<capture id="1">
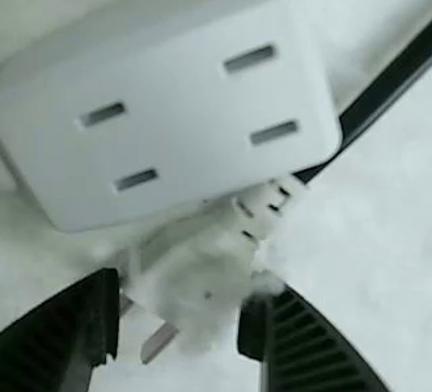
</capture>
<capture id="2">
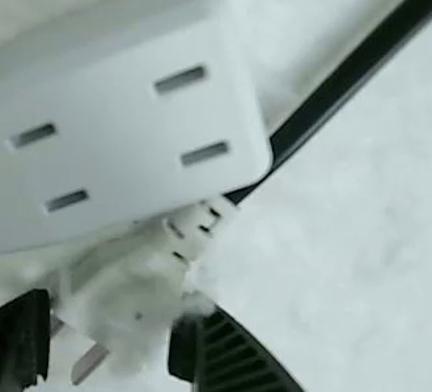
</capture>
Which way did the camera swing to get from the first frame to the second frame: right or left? Right.
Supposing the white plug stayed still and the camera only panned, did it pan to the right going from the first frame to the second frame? Yes.
